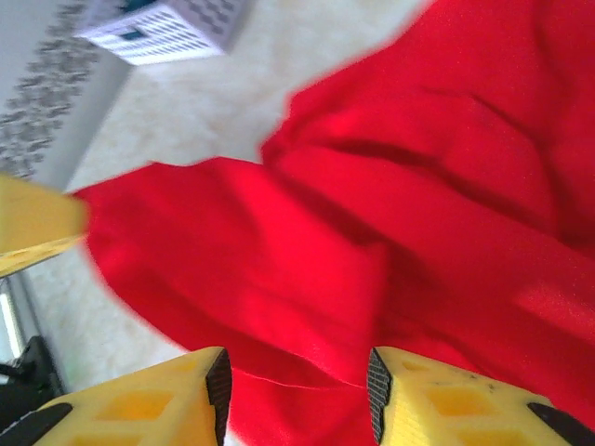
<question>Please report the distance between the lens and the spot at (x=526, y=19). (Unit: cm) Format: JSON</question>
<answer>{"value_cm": 17.2}</answer>
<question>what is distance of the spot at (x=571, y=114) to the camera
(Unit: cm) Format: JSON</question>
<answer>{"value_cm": 16.6}</answer>
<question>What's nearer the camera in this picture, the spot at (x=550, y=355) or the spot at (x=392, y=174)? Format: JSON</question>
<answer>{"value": "spot at (x=550, y=355)"}</answer>
